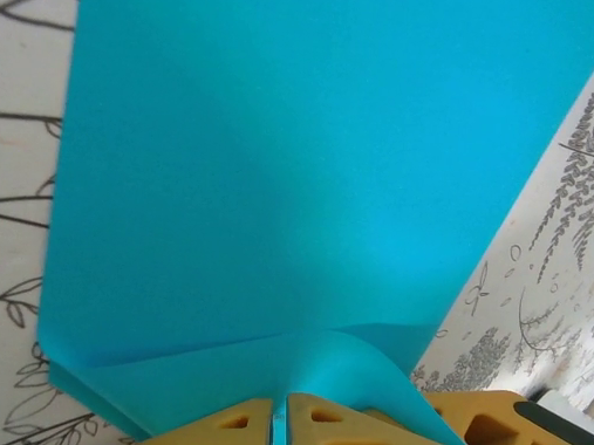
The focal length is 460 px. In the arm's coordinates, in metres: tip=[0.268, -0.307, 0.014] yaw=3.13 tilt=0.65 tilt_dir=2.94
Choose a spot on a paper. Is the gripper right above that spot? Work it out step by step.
Paper: at (346, 176)
Spot straight below the gripper: (266, 403)
Error right in the picture ≈ 0.018 m
Error up in the picture ≈ 0.046 m
Picture right, in the arm's axes = (cos(yaw), sin(yaw)) = (cos(3.13), sin(3.13)) = (-1.000, 0.012)
Picture up, in the arm's axes = (-sin(yaw), cos(yaw)) = (-0.012, -1.000)
Move = error right × picture right + error up × picture up = 0.018 × (-1.000, 0.012) + 0.046 × (-0.012, -1.000) = (-0.019, -0.046) m
Goal = tip + move = (0.268, -0.307) + (-0.019, -0.046) = (0.249, -0.353) m
Distance to move = √((-0.019)² + (-0.046)²) = 0.050 m
Lined up (within 0.02 m)? 0.050 ≥ 0.02, so no
